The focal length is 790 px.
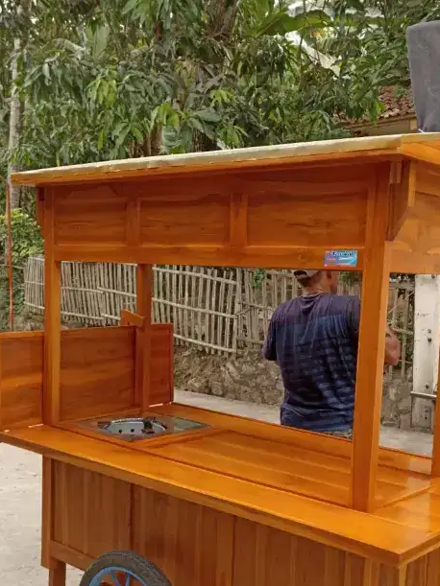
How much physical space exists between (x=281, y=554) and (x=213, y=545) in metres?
0.35

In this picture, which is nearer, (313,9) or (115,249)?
(115,249)

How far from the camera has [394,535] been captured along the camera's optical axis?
240 centimetres

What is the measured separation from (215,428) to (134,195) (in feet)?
4.13

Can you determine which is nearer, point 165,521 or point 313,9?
point 165,521

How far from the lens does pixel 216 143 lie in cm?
1056

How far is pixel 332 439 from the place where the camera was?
12.0ft

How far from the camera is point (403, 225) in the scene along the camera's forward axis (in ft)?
8.43

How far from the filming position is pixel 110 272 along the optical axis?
13046 mm

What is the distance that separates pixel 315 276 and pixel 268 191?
1.49m

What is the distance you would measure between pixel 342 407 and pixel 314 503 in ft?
5.23

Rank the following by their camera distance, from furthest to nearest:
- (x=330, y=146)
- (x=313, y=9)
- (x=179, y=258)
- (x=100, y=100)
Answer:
(x=313, y=9)
(x=100, y=100)
(x=179, y=258)
(x=330, y=146)

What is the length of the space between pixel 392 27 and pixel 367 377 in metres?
6.22

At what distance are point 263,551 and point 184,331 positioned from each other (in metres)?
7.96

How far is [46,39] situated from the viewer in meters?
13.4

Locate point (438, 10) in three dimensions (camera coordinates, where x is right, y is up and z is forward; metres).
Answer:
(2.00, 2.57, 7.31)

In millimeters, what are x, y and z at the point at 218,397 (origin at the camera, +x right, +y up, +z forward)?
(-17, -1356, 10173)

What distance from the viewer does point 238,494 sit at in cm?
280

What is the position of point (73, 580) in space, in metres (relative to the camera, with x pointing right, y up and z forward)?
(-0.89, -1.74, 4.73)

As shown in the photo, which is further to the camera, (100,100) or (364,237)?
(100,100)

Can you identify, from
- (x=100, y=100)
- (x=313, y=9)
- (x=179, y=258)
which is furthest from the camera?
(x=313, y=9)

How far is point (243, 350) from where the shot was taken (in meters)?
10.0

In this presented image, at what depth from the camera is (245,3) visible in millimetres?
9572
